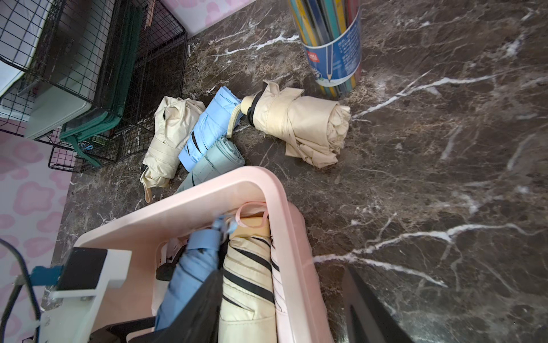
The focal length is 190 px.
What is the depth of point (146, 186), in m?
0.368
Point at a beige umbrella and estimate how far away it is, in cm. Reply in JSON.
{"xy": [305, 120], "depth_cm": 24.2}
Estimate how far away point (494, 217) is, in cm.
19.5
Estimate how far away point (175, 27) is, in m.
0.496
